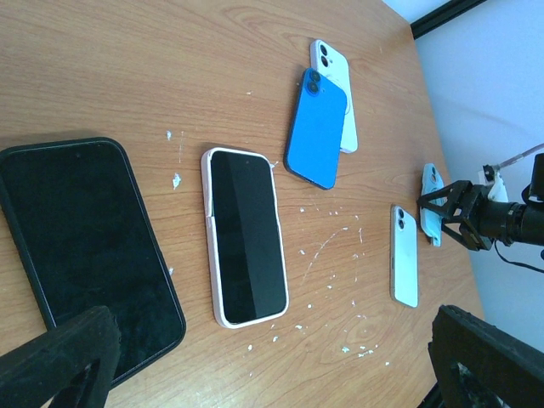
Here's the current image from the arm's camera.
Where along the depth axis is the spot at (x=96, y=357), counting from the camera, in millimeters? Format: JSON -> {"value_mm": 83}
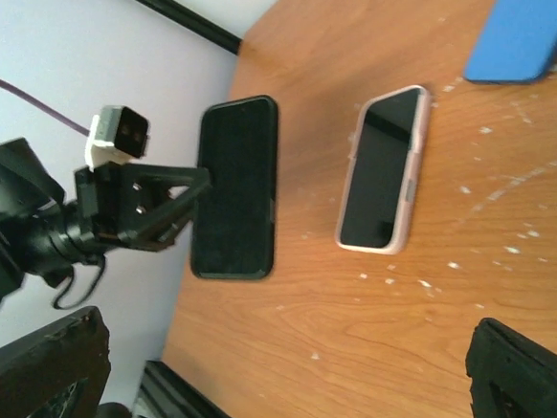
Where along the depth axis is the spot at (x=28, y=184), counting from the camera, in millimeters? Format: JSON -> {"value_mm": 329}
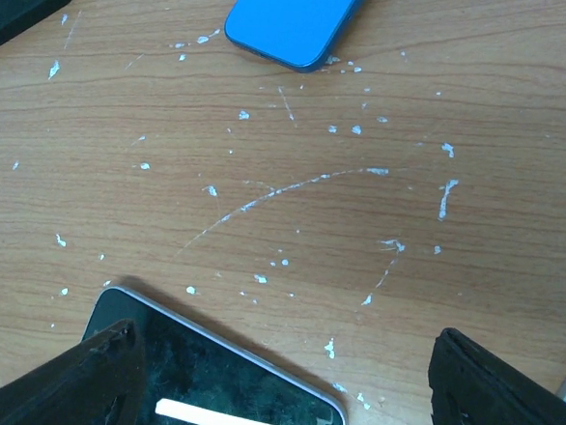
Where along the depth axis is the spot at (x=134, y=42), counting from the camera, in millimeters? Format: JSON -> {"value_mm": 244}
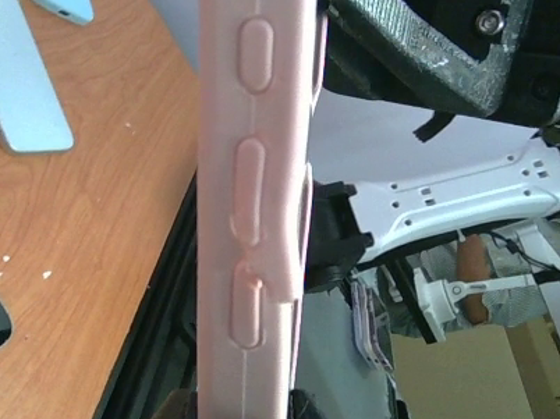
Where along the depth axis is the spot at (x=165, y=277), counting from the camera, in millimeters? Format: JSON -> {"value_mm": 463}
